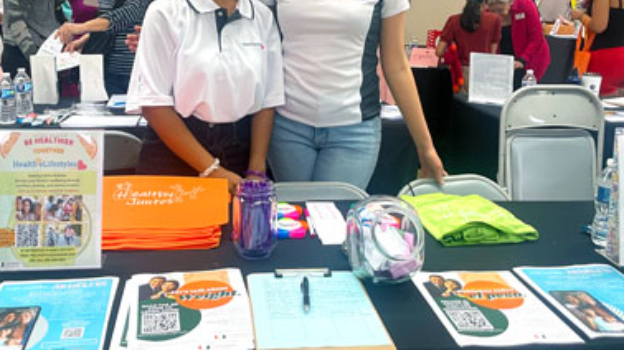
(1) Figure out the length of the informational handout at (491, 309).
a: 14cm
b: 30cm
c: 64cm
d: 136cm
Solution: b
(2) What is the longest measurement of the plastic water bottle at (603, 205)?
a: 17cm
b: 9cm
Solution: a
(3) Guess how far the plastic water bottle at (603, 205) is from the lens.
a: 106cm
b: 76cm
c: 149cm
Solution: c
